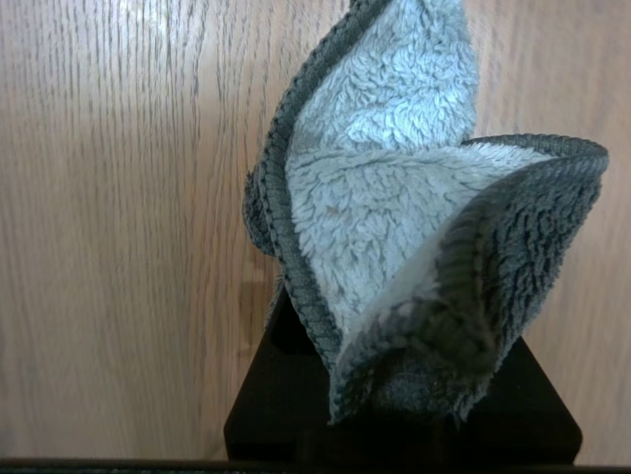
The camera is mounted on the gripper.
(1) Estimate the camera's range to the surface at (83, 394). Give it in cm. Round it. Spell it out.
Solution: thirty-six centimetres
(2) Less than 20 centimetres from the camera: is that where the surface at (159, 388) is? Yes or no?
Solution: no
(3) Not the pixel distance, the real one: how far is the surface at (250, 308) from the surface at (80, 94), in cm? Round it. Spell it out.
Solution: nineteen centimetres
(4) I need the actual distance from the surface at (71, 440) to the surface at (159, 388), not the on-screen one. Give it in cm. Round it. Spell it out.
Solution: nine centimetres
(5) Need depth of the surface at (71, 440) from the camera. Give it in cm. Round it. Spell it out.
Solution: thirty-seven centimetres
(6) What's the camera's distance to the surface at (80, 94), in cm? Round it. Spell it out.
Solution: thirty centimetres
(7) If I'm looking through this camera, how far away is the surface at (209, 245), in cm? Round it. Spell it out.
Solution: thirty-three centimetres
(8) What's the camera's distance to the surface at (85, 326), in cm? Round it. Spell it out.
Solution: thirty-five centimetres
